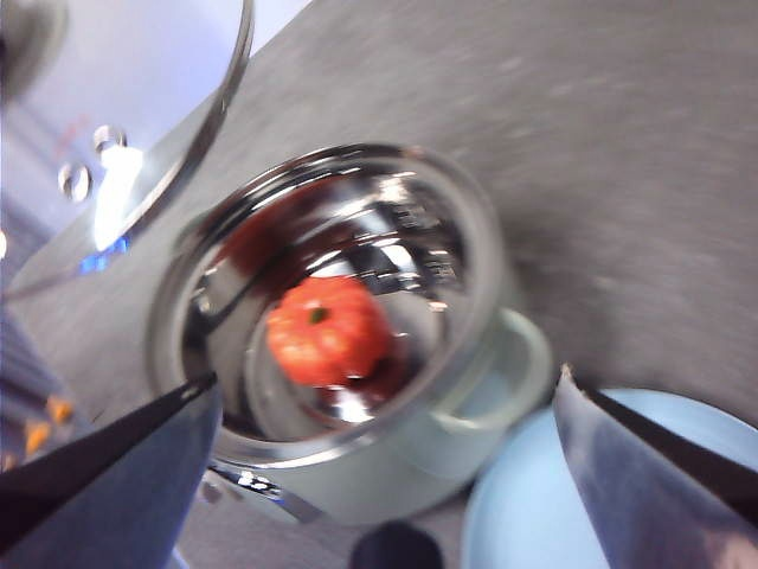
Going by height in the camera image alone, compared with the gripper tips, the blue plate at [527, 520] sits lower.
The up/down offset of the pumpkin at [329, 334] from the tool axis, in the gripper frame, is 3.2 inches down.
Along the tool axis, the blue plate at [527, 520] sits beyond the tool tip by 5.7 inches.
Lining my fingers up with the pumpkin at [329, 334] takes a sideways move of 1.5 inches left.
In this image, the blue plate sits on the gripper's right.
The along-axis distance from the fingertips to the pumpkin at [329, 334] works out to 7.5 inches.
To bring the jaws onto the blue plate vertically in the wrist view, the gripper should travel 7.4 inches down.
